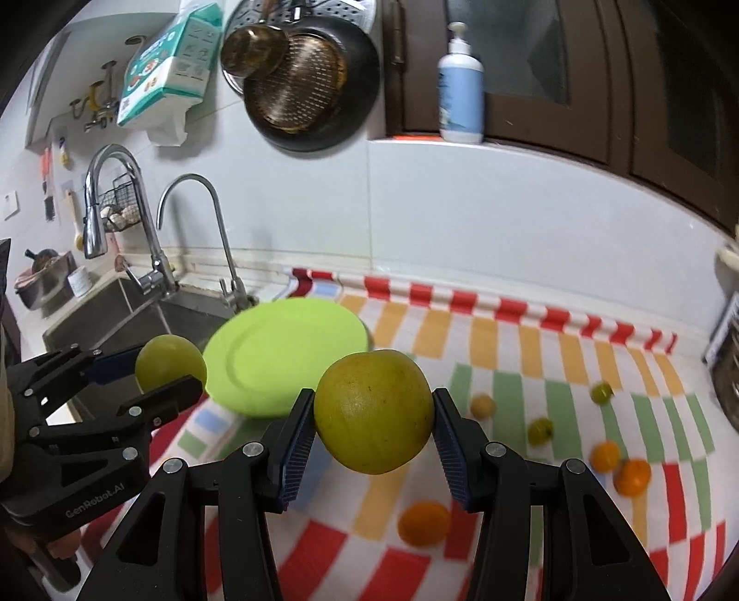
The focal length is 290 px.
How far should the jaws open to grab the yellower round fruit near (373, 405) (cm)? 4.3 cm.
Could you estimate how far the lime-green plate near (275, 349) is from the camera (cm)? 36.2 cm.
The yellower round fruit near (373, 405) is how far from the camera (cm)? 9.1 cm.
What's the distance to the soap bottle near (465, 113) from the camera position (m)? 0.288 m.
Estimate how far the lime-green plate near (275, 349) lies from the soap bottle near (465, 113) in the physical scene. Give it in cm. 40.4 cm.
